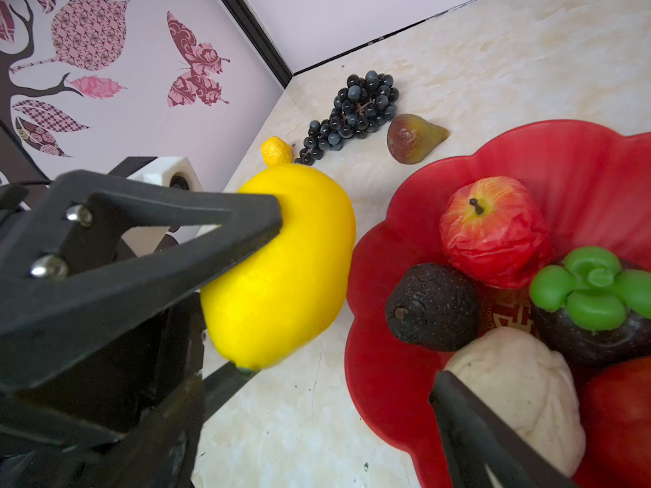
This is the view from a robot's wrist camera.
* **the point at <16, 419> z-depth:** 7.9 cm
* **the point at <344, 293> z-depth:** 10.7 cm
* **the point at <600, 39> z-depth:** 27.3 cm
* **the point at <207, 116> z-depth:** 61.8 cm
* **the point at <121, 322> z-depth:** 7.6 cm
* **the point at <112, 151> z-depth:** 50.2 cm
